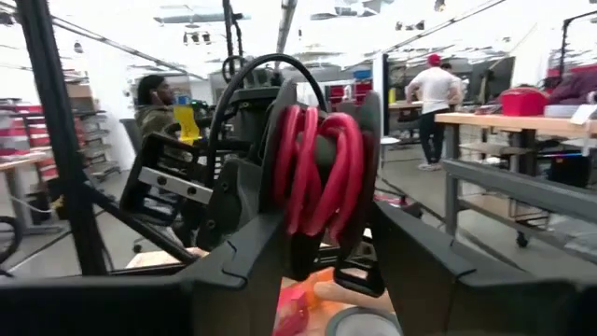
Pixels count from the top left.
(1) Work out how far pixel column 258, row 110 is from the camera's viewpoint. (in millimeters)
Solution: 273mm
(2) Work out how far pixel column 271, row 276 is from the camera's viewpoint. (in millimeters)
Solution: 85mm
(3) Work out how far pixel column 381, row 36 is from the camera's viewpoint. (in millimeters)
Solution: 5243mm
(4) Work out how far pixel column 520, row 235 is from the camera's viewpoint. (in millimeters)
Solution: 2334mm
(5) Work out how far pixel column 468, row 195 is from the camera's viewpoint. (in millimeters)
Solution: 2042mm
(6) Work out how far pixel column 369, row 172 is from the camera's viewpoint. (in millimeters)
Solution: 99mm
